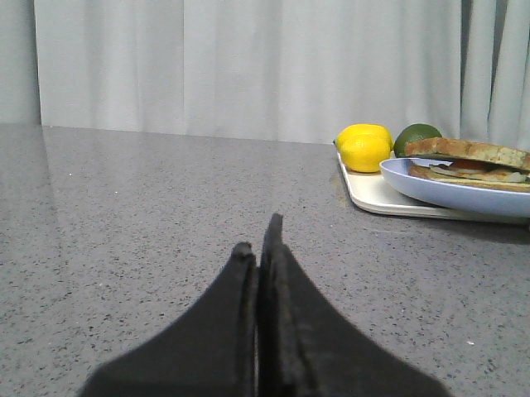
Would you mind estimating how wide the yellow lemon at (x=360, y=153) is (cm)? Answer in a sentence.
It measures about 7.0 cm.
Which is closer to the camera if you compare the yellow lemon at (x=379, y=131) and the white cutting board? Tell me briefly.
The white cutting board.
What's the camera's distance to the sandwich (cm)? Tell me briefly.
47.4 cm, roughly.
